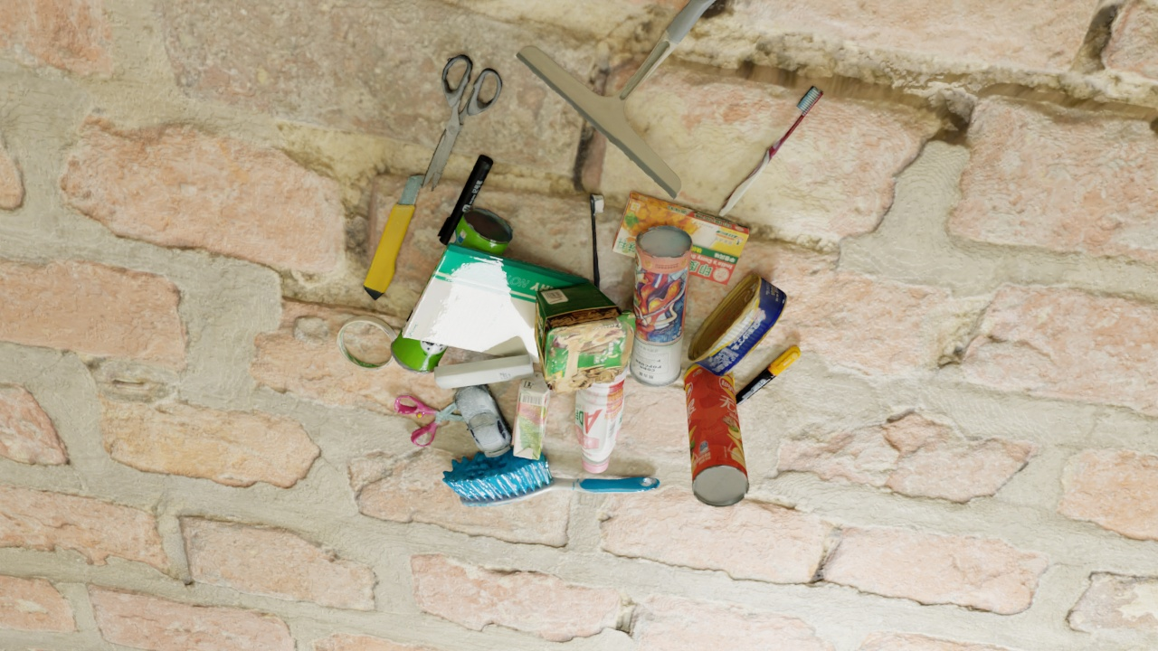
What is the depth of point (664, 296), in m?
1.020
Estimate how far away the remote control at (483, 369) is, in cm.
114.0
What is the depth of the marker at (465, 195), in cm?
105.1
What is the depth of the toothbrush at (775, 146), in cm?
98.9
